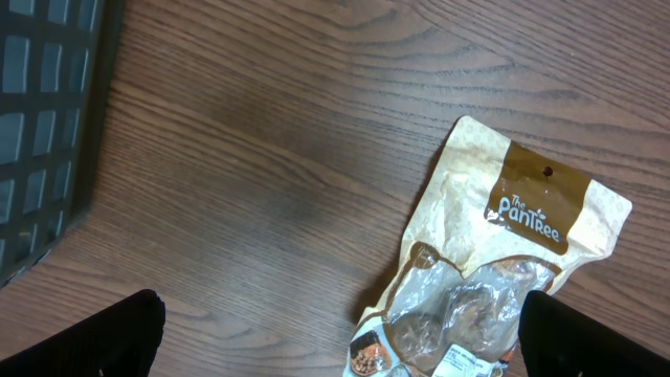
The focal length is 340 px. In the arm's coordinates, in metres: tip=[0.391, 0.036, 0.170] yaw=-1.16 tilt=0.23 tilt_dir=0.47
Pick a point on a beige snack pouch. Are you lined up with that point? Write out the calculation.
Beige snack pouch: at (515, 220)
Where the gripper would land: (339, 183)
Error right in the picture ~ 0.127 m
Error up in the picture ~ -0.021 m
Picture right, in the arm's axes = (cos(yaw), sin(yaw)) = (cos(-1.16), sin(-1.16)) = (0.399, -0.917)
Picture up, in the arm's axes = (-sin(yaw), cos(yaw)) = (0.917, 0.399)
Move = error right * picture right + error up * picture up = 0.127 * (0.399, -0.917) + (-0.021) * (0.917, 0.399) = (0.031, -0.125) m
Goal = tip + move = (0.391, 0.036) + (0.031, -0.125) = (0.422, -0.089) m
Length of the move = sqrt(0.031**2 + (-0.125)**2) = 0.129 m
Lined up (within 0.02 m)? 0.129 >= 0.02, so no
